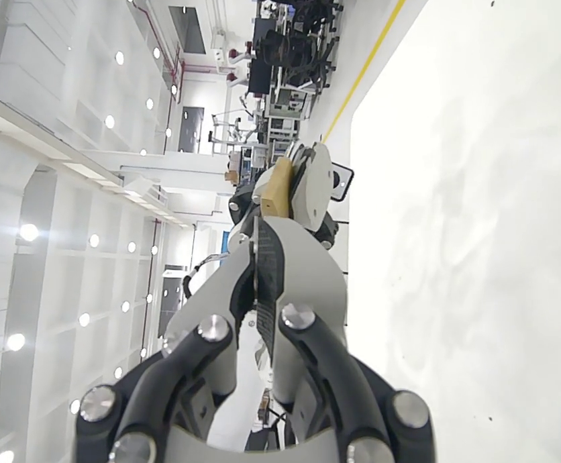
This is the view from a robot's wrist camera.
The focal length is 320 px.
Q1. how far away is pixel (61, 401) from pixel (266, 69)
Give it in meters.
A1. 5.82 m

Q2. From the camera, how far is pixel (25, 449) (meters)?
A2. 3.45 m

Q3. Is pixel (266, 69) nearer to the camera than pixel (502, 191), or the other way round?
A3. Pixel (502, 191)

Q4. Pixel (61, 401) is how far from the camera (meters)?
A4. 4.16 m

Q5. Camera-to-pixel (516, 309) range (meters)?
A5. 0.26 m

Q6. Of the two, pixel (172, 275) and pixel (450, 74), which is closest to the camera?
A6. Pixel (450, 74)

